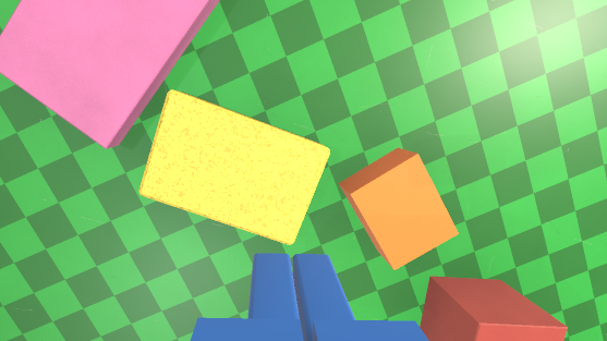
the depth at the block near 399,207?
Somewhere near 0.229 m.
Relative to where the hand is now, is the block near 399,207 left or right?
I'm going with right.
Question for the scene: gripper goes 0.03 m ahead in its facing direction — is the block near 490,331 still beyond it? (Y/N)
Y.
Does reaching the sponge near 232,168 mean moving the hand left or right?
That's left.
